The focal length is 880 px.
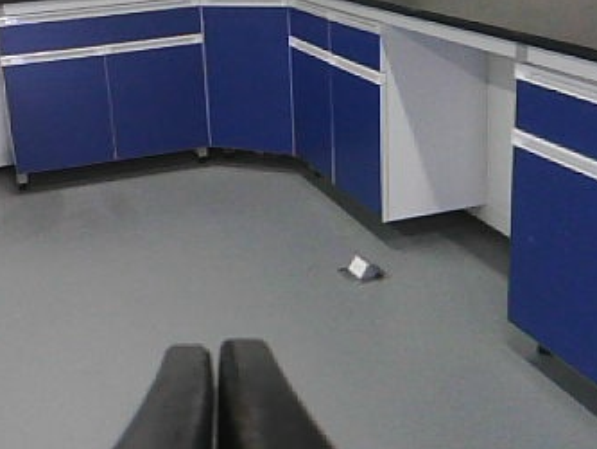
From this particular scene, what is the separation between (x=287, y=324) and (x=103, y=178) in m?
1.462

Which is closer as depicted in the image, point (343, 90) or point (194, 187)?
point (343, 90)

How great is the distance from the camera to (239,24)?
10.690 feet

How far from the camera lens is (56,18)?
10.236ft

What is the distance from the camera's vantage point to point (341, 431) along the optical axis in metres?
1.821

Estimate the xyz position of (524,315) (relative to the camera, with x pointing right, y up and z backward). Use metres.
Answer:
(0.489, -0.196, -2.008)

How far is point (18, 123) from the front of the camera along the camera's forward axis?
3202 mm

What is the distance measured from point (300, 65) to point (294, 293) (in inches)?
41.84

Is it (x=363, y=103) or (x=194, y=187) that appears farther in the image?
(x=194, y=187)

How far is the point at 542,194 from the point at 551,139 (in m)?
0.124

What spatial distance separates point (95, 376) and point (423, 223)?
1234 millimetres

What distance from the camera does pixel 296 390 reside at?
196.9 cm

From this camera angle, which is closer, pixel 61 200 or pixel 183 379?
pixel 183 379

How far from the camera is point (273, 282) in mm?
2477

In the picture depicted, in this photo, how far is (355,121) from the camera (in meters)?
2.761

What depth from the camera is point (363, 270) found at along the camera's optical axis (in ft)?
8.201

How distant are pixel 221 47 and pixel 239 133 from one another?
13.55 inches

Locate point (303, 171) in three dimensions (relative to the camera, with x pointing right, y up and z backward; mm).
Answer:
(21, 203, -3390)

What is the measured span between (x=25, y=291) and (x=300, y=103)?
4.085ft

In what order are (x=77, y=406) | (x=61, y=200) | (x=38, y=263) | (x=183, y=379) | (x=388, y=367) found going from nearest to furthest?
(x=183, y=379) → (x=77, y=406) → (x=388, y=367) → (x=38, y=263) → (x=61, y=200)

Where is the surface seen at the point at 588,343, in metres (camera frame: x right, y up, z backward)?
(0.562, -0.230, -1.813)

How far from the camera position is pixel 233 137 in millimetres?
3465

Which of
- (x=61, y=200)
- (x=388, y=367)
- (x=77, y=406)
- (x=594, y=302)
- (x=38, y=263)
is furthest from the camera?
(x=61, y=200)
